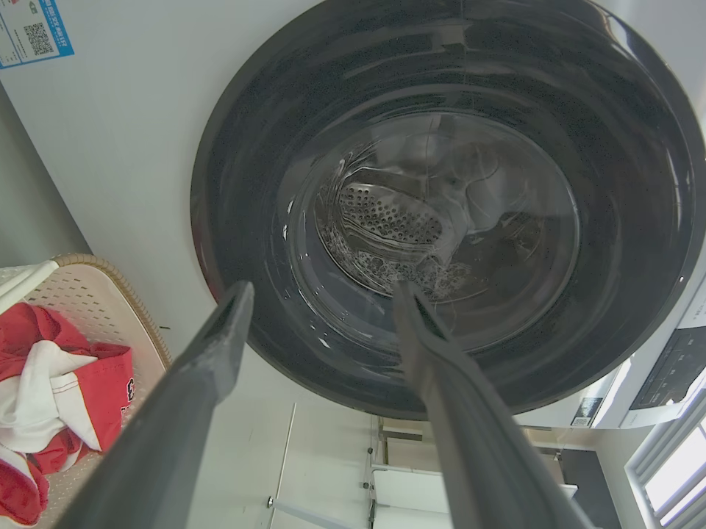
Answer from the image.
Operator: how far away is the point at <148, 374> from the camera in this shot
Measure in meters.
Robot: 0.446 meters from the camera.
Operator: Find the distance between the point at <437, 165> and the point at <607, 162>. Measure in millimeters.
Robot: They're about 133 millimeters apart.
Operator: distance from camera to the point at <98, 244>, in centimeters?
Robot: 41.8 centimeters from the camera.
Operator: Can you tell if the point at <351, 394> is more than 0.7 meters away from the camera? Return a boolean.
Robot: False
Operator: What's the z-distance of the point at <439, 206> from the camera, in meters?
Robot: 0.391 meters, roughly.
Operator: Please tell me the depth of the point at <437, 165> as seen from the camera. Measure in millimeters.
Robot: Depth: 358 millimeters.
